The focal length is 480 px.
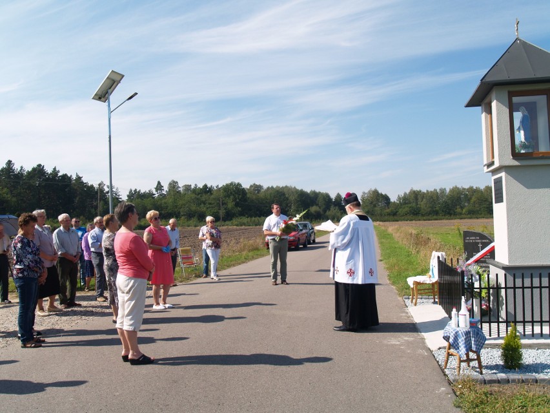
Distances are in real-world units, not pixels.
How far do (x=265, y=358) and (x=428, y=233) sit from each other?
36.2 m

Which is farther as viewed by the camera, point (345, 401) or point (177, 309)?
point (177, 309)

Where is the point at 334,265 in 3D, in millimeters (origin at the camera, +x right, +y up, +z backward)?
(929, -934, -7539)

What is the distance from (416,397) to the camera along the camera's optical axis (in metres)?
4.65

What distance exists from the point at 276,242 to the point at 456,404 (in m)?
8.36

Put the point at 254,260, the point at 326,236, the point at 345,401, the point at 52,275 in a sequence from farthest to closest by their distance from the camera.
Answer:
the point at 326,236, the point at 254,260, the point at 52,275, the point at 345,401

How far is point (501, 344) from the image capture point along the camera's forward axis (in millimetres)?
5645

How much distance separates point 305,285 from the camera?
12438 mm

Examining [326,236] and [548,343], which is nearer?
[548,343]

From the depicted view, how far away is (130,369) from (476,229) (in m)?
31.9

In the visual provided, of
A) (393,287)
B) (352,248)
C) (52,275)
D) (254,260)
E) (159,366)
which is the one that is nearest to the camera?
(159,366)

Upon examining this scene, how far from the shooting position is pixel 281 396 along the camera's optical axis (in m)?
4.71

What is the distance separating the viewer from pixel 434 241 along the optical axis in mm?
23172

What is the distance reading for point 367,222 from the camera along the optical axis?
291 inches

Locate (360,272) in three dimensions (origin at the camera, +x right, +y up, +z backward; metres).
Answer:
(1.28, -0.99, -7.20)

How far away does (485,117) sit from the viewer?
8039 millimetres

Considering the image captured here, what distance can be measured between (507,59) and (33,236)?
7.71 meters

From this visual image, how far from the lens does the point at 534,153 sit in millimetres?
7035

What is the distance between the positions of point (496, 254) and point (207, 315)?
16.5 ft

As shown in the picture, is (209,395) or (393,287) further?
(393,287)

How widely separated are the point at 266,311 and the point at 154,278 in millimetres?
2246

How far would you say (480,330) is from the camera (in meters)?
5.20

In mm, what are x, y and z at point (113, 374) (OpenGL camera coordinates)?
(-1846, -1917, -5473)
